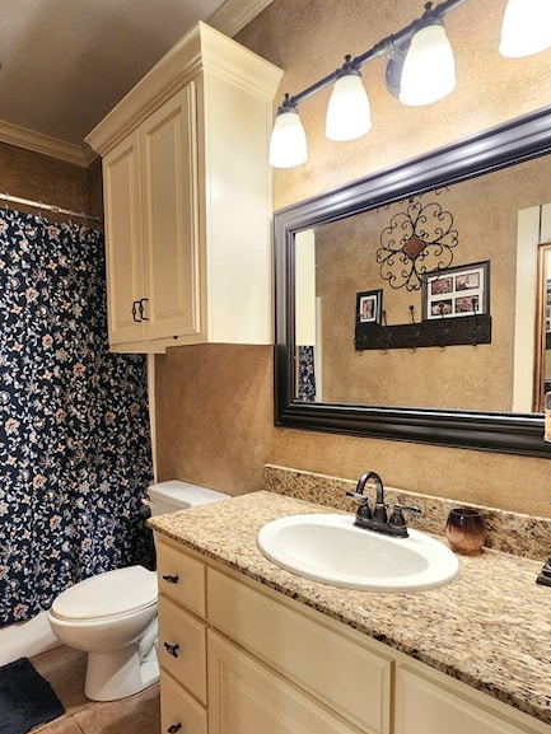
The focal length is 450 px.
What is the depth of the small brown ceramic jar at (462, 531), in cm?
110.2
